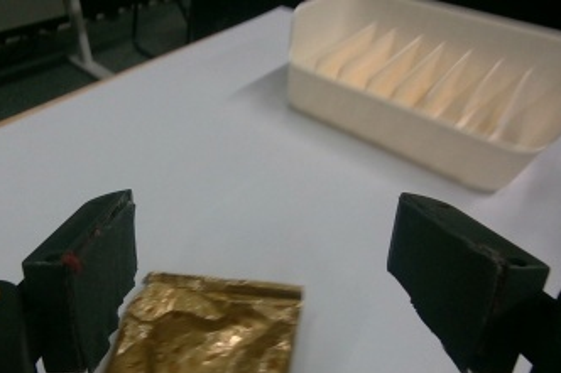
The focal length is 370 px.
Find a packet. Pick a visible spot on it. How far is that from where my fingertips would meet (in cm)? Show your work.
Where the fingertips would meet: pixel (261, 227), depth ≈ 11.4 cm
Packet: pixel (210, 346), depth ≈ 17.8 cm
Ahead = object depth − fingertip depth = 17.8 − 11.4 = 6.4 cm
Right of the fingertips ≈ -1.9 cm
Down from the fingertips ≈ 6.3 cm
Straight-line distance = √(ahead² + right² + down²) = √(6.4² + (-1.9)² + 6.3²) = 9.2 cm
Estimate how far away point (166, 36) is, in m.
2.079
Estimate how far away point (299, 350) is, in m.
0.204
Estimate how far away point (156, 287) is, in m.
0.203
